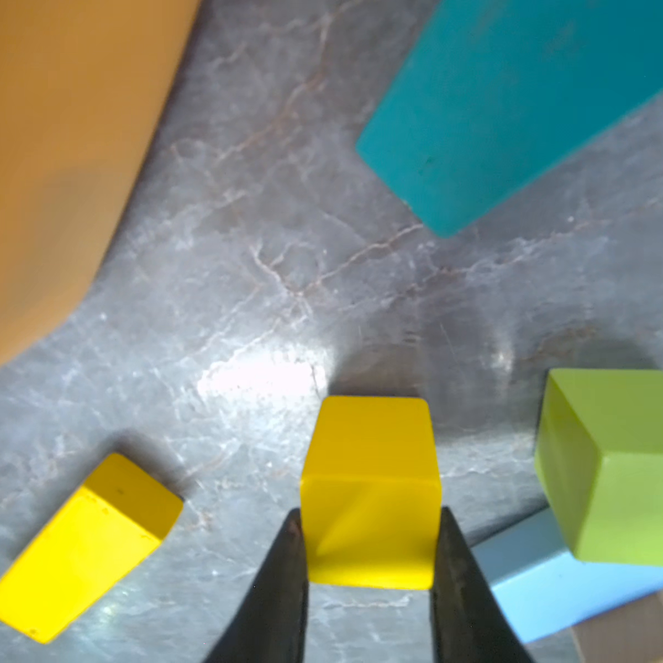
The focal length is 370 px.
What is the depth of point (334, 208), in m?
0.088
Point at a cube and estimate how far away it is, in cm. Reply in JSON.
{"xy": [646, 468], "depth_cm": 7.2}
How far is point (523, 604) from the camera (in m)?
0.113
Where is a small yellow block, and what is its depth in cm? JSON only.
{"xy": [112, 523], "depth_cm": 11.5}
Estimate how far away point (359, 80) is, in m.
0.077
